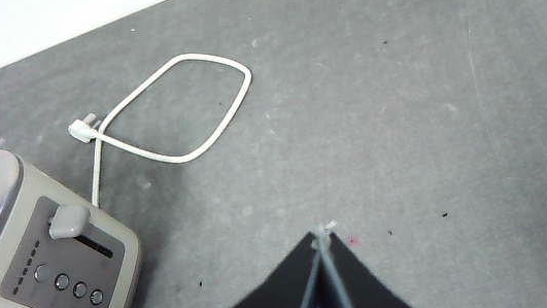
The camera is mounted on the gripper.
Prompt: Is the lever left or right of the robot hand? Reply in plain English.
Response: Relative to the end effector, the lever falls on the left.

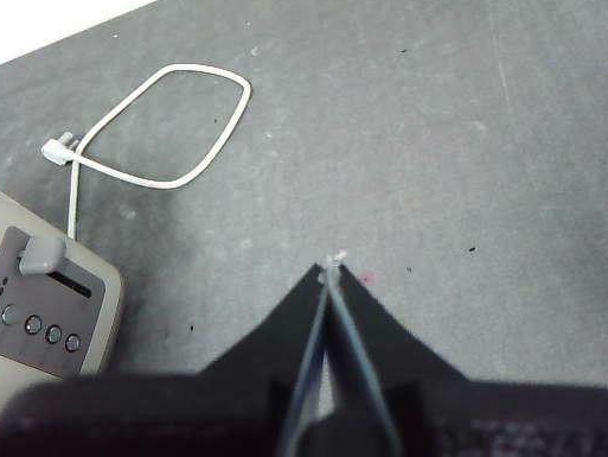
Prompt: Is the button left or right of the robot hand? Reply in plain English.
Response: Relative to the end effector, the button falls on the left.

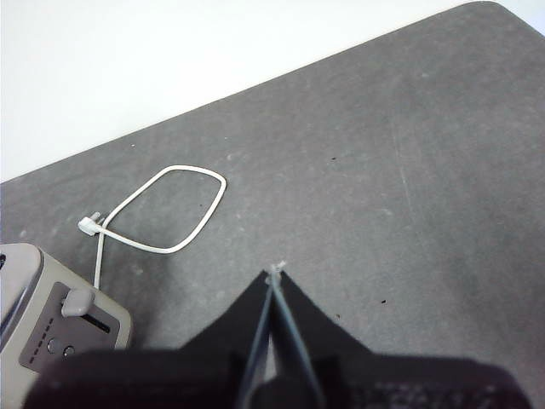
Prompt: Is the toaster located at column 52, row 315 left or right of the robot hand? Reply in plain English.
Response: Relative to the end effector, the toaster located at column 52, row 315 falls on the left.

